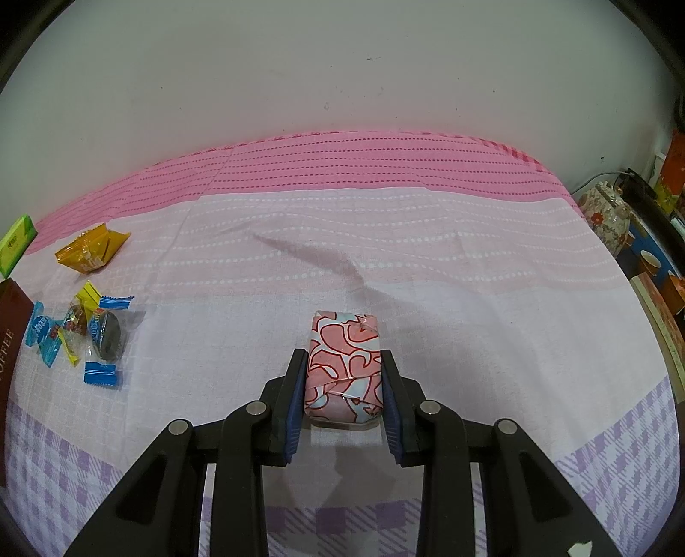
- the surface at (282,345) depth (from camera): 12.8 cm.
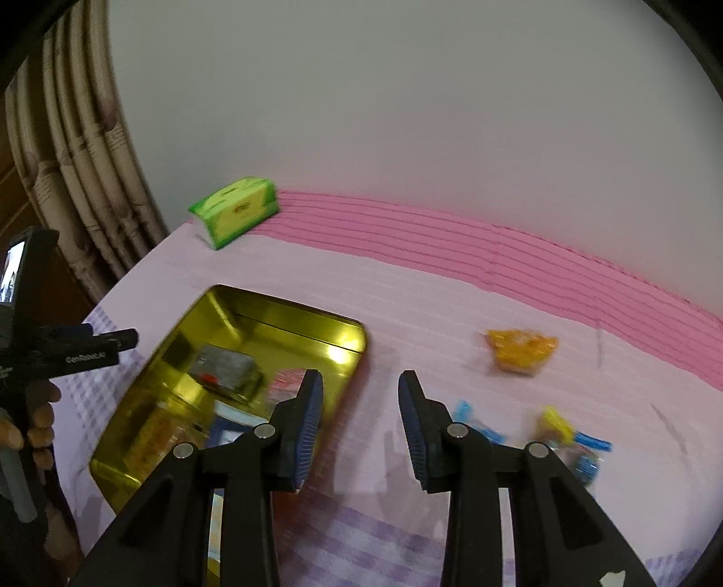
- the surface at (587,369) depth (from camera): 19.6 cm.
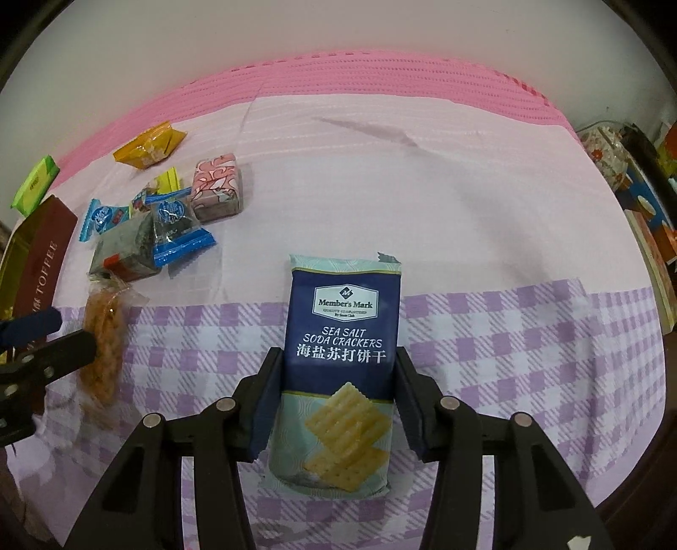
- the surface at (319,498) depth (from camera): 9.3 cm.
